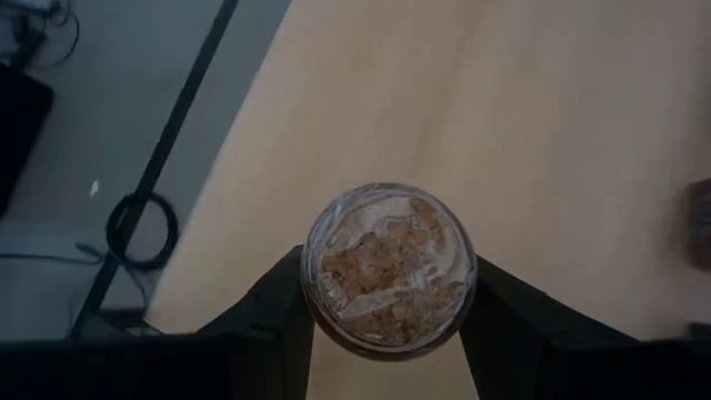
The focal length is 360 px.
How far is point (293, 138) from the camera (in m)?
0.177
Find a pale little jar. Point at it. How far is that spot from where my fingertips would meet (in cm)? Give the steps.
Where the fingertips would meet: at (391, 266), depth ≈ 11.0 cm
Pale little jar: at (388, 270), depth ≈ 7.1 cm
Ahead = object depth - fingertip depth = 7.1 - 11.0 = -3.9 cm
Right of the fingertips ≈ -0.4 cm
Down from the fingertips ≈ -0.6 cm
Distance = √(ahead² + right² + down²) = √((-3.9)² + (-0.4)² + (-0.6)²) = 4.0 cm
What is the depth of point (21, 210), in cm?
142.6
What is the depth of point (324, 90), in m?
0.178
